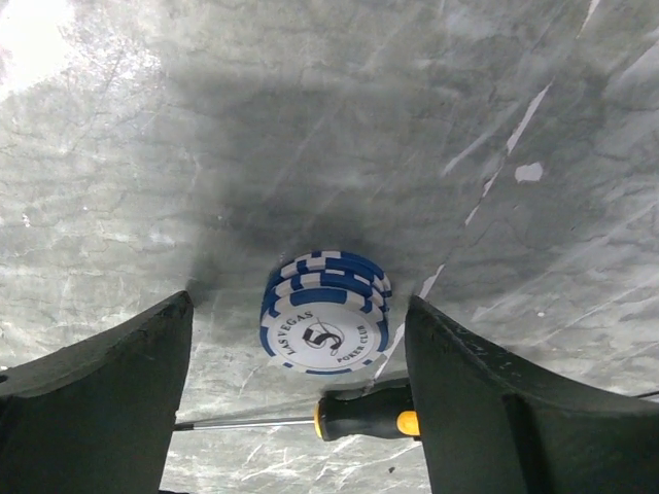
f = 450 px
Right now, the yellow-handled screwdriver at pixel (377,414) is 0.06 m from the gripper tips.
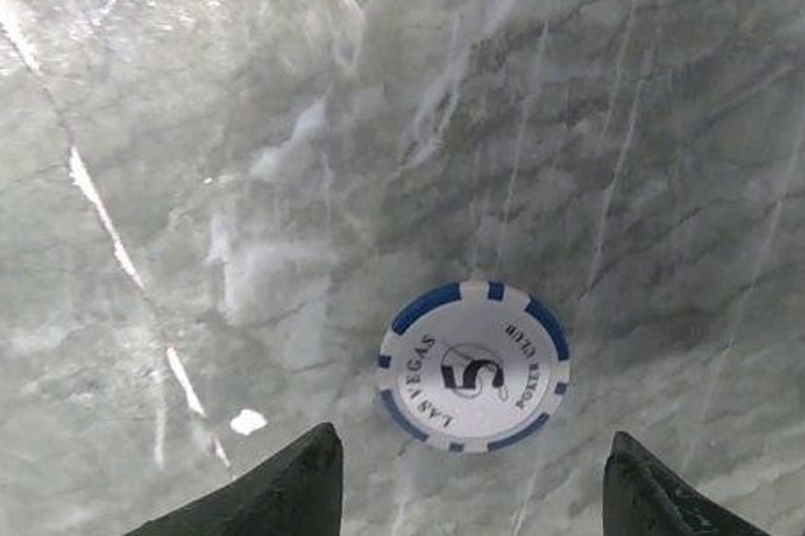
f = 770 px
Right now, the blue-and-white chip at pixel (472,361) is 0.02 m from the gripper tips.
